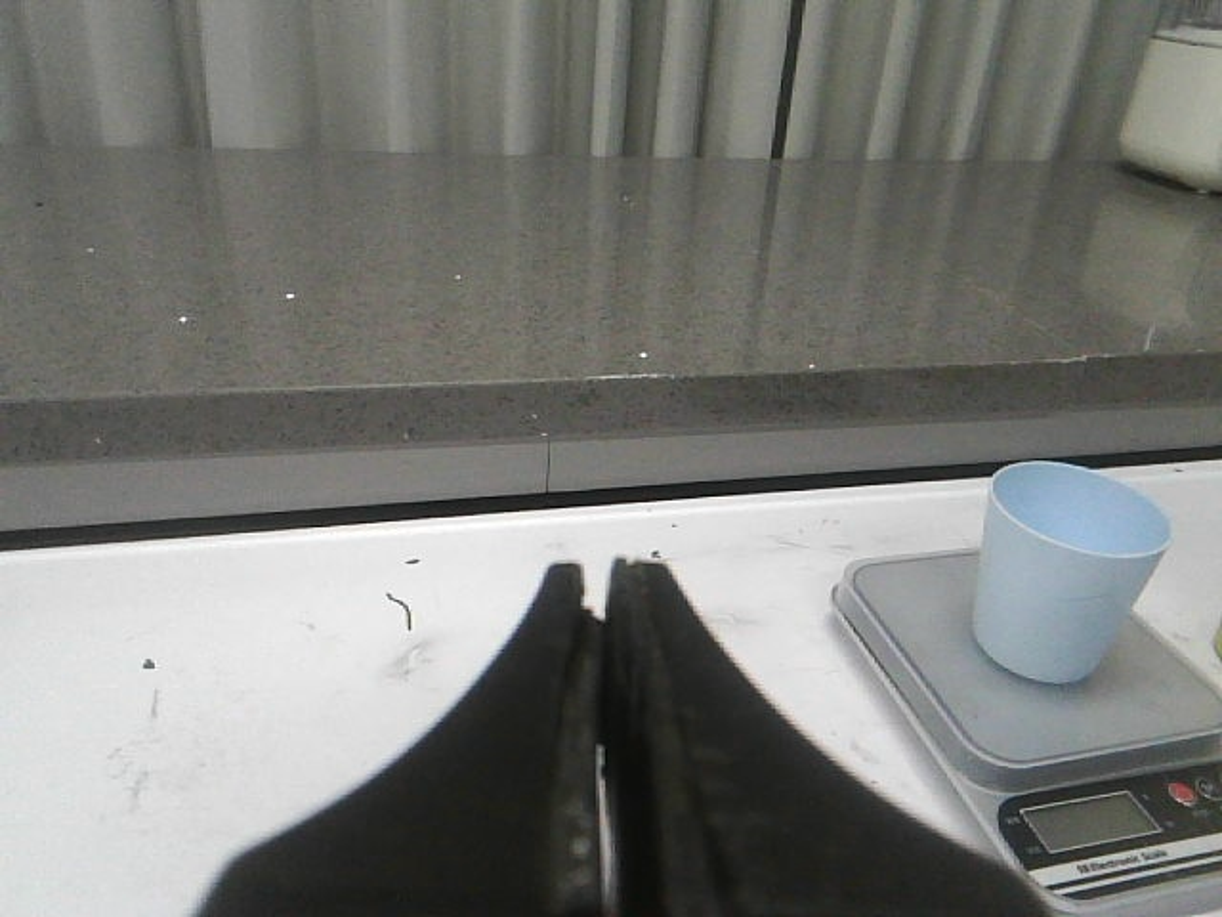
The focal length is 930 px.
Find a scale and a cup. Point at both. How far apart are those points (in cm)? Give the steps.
Scale: at (1089, 778), depth ≈ 41.0 cm
Cup: at (1083, 587), depth ≈ 40.3 cm
Difference across the image ≈ 8.4 cm
Depth difference = 41.0 - 40.3 = 0.7 cm
Straight-line distance = √(difference across the image² + depth difference²) = √(8.4² + 0.7²) = 8.4 cm
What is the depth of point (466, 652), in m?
0.496
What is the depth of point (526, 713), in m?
0.083
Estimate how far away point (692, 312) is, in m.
0.689
